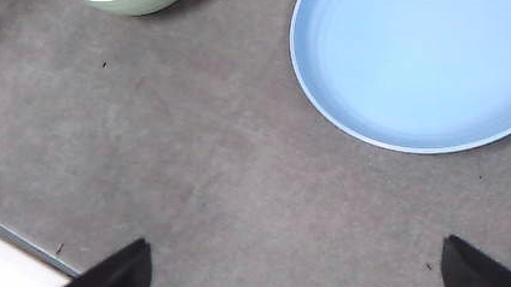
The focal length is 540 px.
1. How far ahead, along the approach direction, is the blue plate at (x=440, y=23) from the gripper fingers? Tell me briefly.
About 29.6 cm, forward only.
